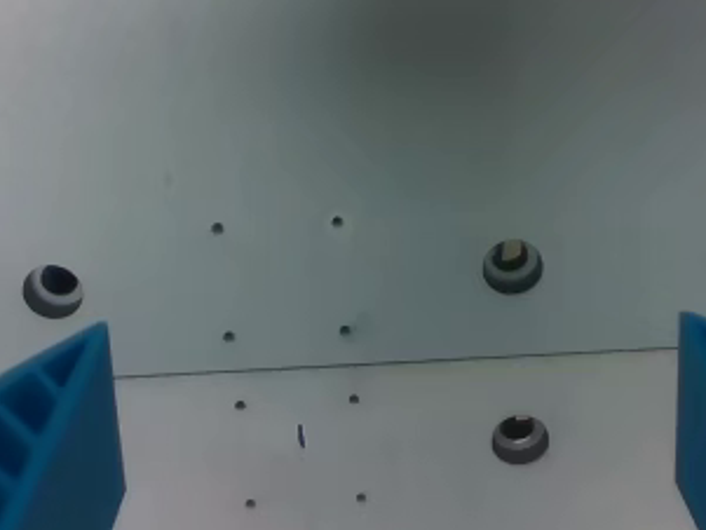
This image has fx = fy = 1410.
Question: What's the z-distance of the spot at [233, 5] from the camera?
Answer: Around 40.3 cm.

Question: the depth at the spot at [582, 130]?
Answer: Around 41.8 cm.

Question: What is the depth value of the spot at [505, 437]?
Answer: Around 46.3 cm.

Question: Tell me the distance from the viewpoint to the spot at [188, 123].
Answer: Around 41.8 cm.

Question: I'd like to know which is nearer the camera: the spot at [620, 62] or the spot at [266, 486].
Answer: The spot at [620, 62].

